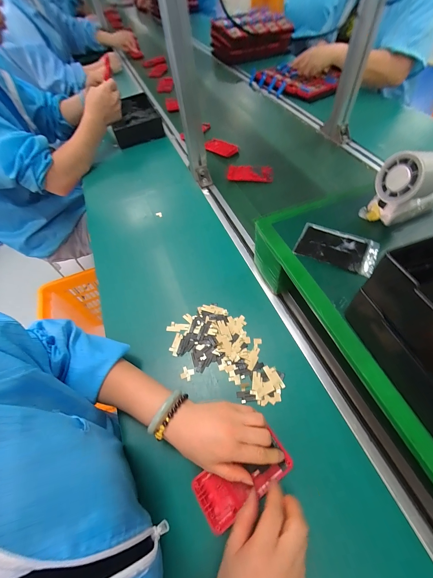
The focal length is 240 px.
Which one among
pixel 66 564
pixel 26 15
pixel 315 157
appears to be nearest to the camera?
pixel 66 564

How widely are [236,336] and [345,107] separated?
0.71 m

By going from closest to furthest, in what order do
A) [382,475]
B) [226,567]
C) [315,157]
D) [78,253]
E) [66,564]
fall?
[66,564] → [226,567] → [382,475] → [315,157] → [78,253]

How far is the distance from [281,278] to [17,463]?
0.38 meters

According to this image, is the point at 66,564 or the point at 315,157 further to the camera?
the point at 315,157

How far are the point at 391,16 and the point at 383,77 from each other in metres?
0.15

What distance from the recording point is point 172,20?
385 millimetres

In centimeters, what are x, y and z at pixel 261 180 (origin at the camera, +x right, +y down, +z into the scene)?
(11.9, -28.2, 63.9)

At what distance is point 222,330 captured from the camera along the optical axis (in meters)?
0.41

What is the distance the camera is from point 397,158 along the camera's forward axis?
318mm

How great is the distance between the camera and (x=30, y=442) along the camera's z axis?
18.5 cm

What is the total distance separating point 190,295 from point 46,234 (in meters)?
0.56

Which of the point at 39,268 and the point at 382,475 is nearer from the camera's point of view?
the point at 382,475

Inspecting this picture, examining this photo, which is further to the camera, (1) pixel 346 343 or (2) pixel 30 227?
(2) pixel 30 227

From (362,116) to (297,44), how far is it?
1.877 feet

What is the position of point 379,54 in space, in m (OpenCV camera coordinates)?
(0.504, -0.715, 0.763)

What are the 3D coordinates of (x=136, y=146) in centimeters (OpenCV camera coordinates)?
(-25.8, -45.6, 81.0)

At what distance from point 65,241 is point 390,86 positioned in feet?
4.28

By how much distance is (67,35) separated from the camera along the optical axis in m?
1.44

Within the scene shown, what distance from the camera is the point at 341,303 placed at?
30.0cm

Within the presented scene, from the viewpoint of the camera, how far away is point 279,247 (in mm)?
361

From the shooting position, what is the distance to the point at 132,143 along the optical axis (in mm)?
833

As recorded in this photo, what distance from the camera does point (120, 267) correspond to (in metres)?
1.01
